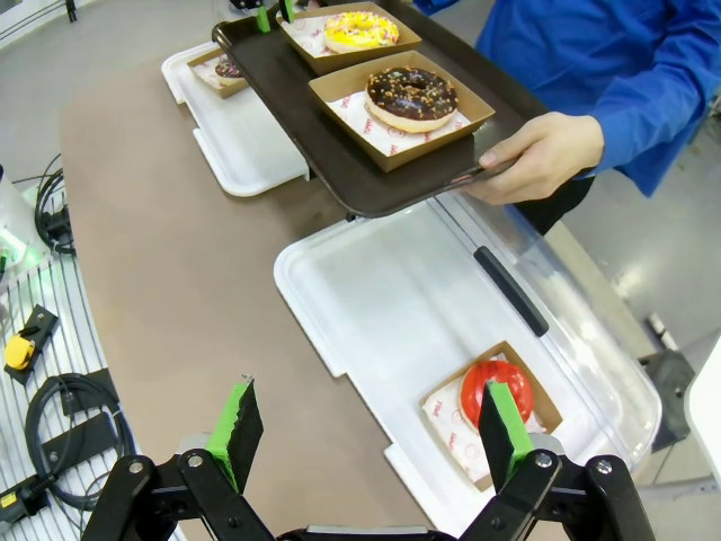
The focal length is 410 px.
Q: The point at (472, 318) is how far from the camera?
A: 0.526 m
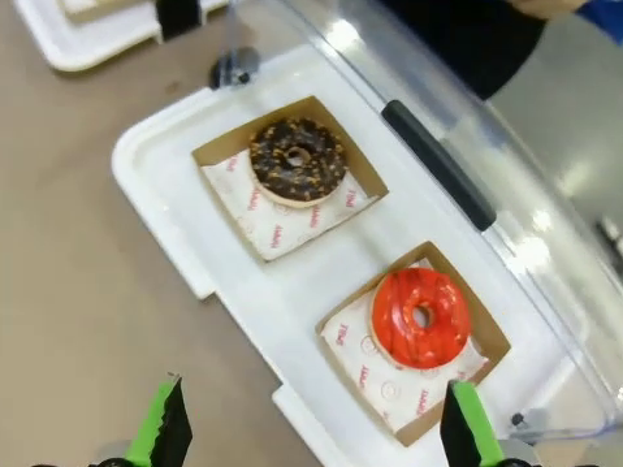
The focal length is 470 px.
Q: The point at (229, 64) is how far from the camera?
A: 0.424 m
